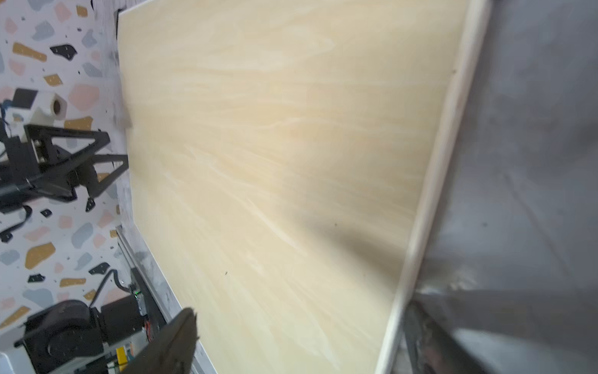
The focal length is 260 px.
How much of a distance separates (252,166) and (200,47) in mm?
97

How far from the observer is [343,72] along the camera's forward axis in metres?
0.094

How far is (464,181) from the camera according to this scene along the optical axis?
75 mm

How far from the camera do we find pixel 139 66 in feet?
1.013

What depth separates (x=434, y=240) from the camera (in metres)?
0.085

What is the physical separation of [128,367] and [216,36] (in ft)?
0.529

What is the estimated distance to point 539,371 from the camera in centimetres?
7.1

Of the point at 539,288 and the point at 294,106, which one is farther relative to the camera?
the point at 294,106

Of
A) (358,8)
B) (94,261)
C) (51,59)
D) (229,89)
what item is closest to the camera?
(358,8)

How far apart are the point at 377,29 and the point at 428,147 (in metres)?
0.040

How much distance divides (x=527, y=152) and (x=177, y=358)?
0.373 ft

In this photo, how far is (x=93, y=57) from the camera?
0.593m

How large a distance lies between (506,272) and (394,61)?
0.066m

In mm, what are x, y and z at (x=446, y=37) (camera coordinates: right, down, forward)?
(41, -39, 69)

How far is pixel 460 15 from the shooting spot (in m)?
0.066

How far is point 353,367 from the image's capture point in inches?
4.76

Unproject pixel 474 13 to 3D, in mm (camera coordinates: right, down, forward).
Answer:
(46, -42, 64)

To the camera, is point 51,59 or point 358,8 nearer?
point 358,8

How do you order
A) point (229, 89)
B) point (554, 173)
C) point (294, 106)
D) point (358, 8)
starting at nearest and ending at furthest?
point (554, 173), point (358, 8), point (294, 106), point (229, 89)

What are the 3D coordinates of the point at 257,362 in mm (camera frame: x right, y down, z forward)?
(-29, 115, 187)

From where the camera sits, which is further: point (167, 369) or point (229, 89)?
point (229, 89)

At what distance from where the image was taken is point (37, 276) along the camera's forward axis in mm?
608

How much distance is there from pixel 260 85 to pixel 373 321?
116mm
